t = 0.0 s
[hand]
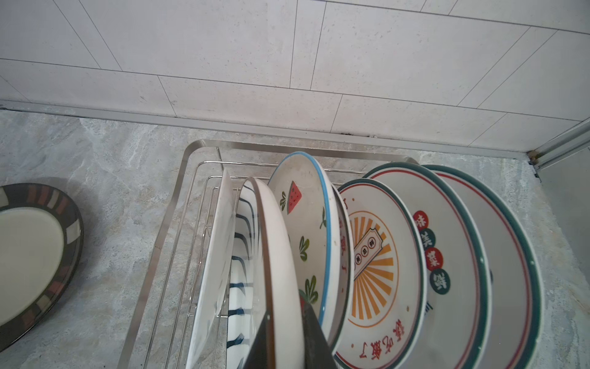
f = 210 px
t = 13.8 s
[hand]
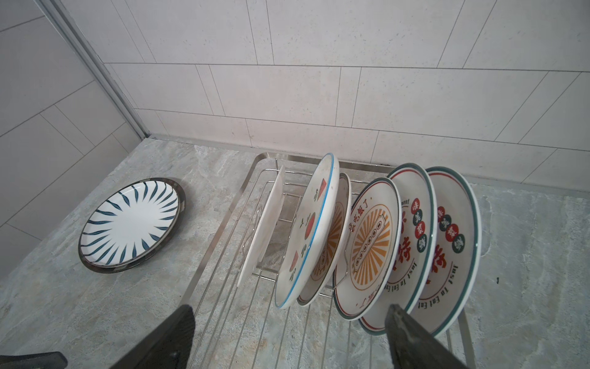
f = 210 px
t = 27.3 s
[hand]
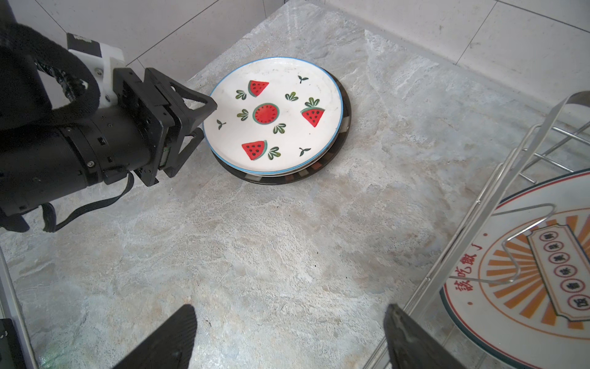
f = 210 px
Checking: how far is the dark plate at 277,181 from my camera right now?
0.281 metres.
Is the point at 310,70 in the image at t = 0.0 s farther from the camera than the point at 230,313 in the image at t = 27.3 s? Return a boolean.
True
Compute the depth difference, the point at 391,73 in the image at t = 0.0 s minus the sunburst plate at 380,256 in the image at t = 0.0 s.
0.140 metres.
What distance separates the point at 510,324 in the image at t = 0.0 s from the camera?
0.134 metres.
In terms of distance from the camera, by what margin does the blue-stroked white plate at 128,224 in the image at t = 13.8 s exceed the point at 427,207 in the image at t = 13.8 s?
0.236 metres.
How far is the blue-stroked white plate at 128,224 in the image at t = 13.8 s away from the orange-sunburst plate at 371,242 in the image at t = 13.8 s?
0.489 metres.
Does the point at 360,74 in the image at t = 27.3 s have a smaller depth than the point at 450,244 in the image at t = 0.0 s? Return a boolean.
False
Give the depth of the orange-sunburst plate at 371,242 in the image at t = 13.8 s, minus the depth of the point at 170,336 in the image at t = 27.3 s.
0.206 metres.
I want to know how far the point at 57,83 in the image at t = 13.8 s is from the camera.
0.508 metres.
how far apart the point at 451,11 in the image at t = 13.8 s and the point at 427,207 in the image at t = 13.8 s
0.290 metres.
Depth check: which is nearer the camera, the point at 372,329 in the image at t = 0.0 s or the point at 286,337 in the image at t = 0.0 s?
The point at 286,337 in the image at t = 0.0 s.
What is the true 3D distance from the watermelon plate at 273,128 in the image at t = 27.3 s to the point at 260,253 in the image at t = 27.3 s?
0.169 metres.
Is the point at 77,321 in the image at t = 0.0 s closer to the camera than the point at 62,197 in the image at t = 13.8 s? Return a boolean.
True
